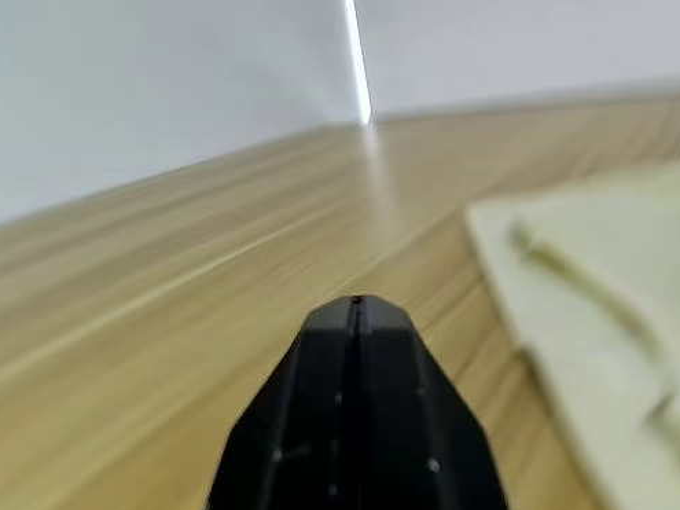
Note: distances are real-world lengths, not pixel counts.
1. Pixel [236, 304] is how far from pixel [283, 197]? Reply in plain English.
Somewhere around 8.8 in.
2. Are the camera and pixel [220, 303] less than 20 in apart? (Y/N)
Y
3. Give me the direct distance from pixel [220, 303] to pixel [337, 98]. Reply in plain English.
Close to 28.0 in.
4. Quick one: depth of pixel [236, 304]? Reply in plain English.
About 9.8 in.
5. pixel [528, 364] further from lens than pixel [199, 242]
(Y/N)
N
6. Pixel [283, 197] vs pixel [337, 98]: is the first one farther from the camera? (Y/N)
N
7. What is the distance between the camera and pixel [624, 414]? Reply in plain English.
About 5.2 in.
